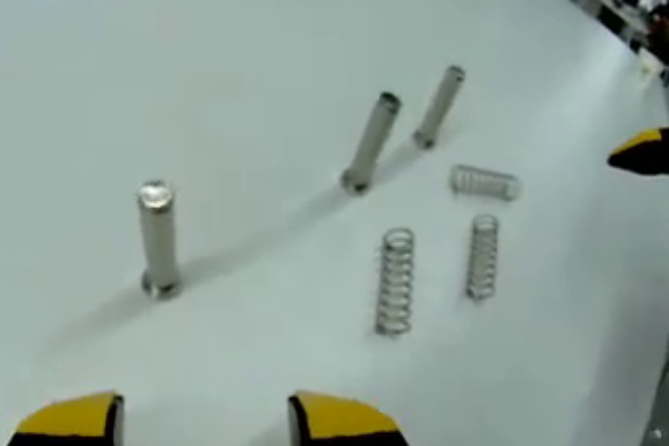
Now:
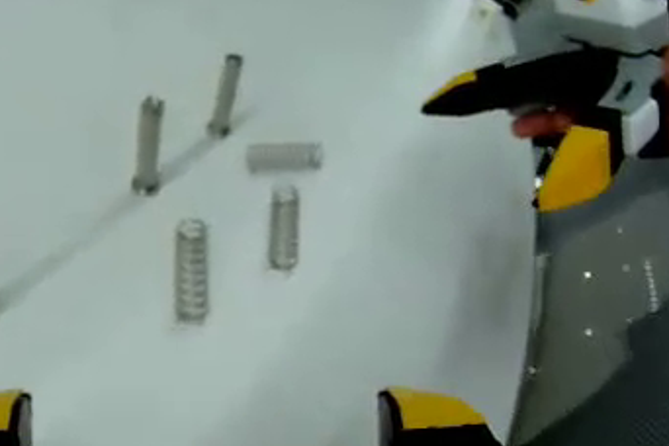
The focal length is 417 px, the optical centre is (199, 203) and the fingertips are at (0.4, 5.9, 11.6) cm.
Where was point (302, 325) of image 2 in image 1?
[487, 359]
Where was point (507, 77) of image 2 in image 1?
out of view
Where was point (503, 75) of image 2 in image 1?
out of view
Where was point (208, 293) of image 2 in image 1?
[410, 309]
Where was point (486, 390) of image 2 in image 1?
out of view
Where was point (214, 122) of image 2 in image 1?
[421, 132]
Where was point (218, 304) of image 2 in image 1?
[415, 322]
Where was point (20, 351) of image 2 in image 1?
[208, 333]
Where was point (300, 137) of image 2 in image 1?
[499, 167]
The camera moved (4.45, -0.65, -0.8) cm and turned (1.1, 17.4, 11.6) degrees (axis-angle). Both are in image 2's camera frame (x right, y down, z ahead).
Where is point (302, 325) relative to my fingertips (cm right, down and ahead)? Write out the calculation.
Same point in image 1: (487, 359)
Lens distortion: too large to triangulate
Depth ≈ 19.3 cm
Right of the camera ≈ 5.0 cm
Down from the camera ≈ 6.0 cm
From the fingertips = (right, down, depth) − fingertips = (5.0, 6.0, 19.3) − (0.4, 5.9, 11.6) = (4.6, 0.1, 7.7) cm
Between the fingers? no
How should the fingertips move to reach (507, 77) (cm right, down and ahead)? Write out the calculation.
Same point in image 1: out of view, so can't triangulate
Depth ≈ 20.8 cm
Right of the camera ≈ 20.2 cm
Down from the camera ≈ -8.3 cm
From the fingertips = (right, down, depth) − fingertips = (20.2, -8.3, 20.8) − (0.4, 5.9, 11.6) = (19.8, -14.2, 9.2) cm
Between the fingers? no
